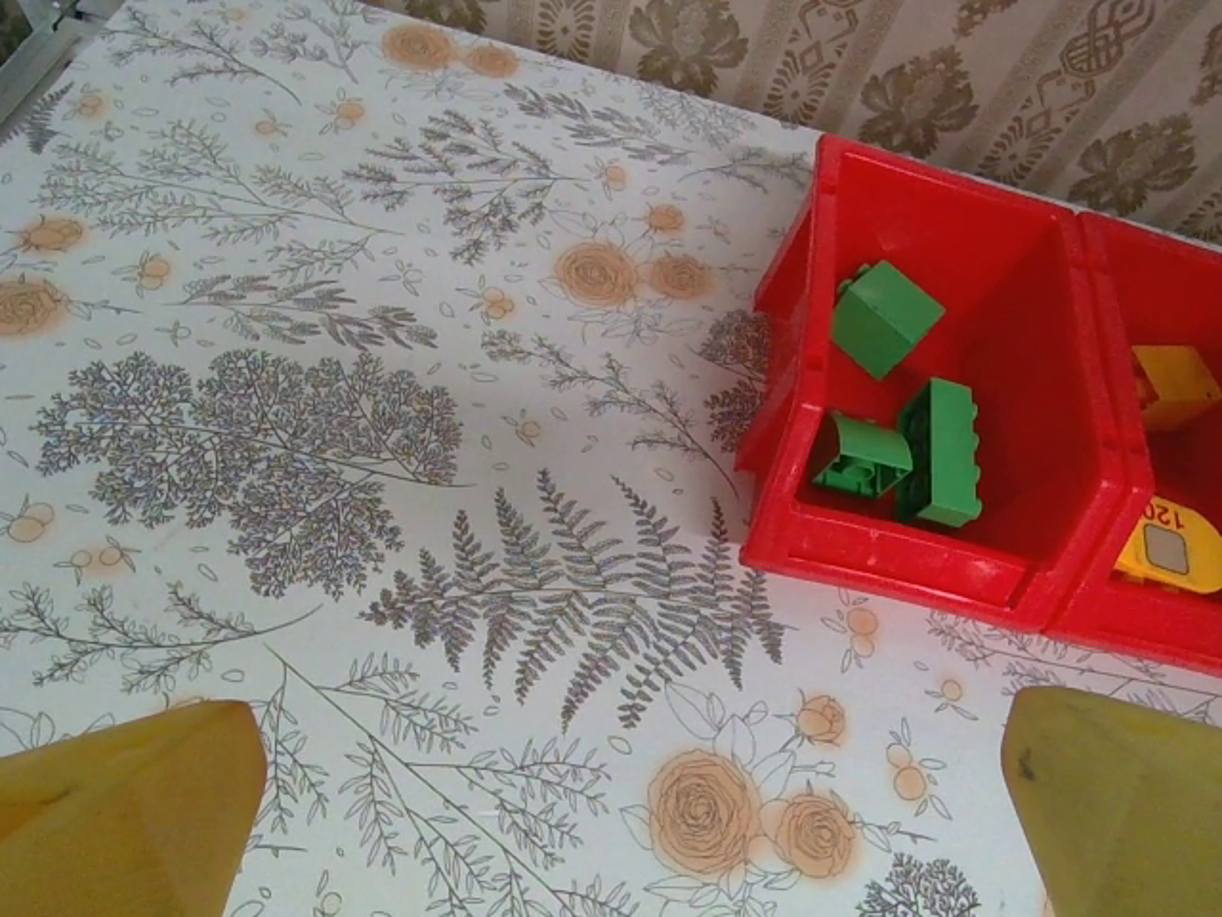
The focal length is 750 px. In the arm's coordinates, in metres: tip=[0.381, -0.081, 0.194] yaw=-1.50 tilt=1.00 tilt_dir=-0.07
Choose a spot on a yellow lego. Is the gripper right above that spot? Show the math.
Yellow lego: at (1177, 386)
Going straight down, the gripper lands at: (517, 834)
Offset right in the image ~ 0.296 m
Offset up in the image ~ 0.190 m
Image right, in the arm's axes = (cos(yaw), sin(yaw)) = (cos(-1.50), sin(-1.50)) = (0.071, -0.997)
Image up, in the arm's axes = (-sin(yaw), cos(yaw)) = (0.997, 0.071)
Move = offset right * image right + offset up * image up = 0.296 * (0.071, -0.997) + 0.190 * (0.997, 0.071) = (0.210, -0.282) m
New position = tip + move = (0.381, -0.081) + (0.210, -0.282) = (0.591, -0.363) m
Length of the move = sqrt(0.210**2 + (-0.282)**2) = 0.352 m
Lined up (within 0.02 m)? 0.352 >= 0.02, so no
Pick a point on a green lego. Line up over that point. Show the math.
Green lego: at (884, 316)
Going straight down, the gripper lands at: (517, 834)
Offset right in the image ~ 0.148 m
Offset up in the image ~ 0.208 m
Image right, in the arm's axes = (cos(yaw), sin(yaw)) = (cos(-1.50), sin(-1.50)) = (0.071, -0.997)
Image up, in the arm's axes = (-sin(yaw), cos(yaw)) = (0.997, 0.071)
Move = offset right * image right + offset up * image up = 0.148 * (0.071, -0.997) + 0.208 * (0.997, 0.071) = (0.218, -0.133) m
New position = tip + move = (0.381, -0.081) + (0.218, -0.133) = (0.599, -0.214) m
Length of the move = sqrt(0.218**2 + (-0.133)**2) = 0.255 m
Lined up already (within 0.02 m)? 0.255 >= 0.02, so no
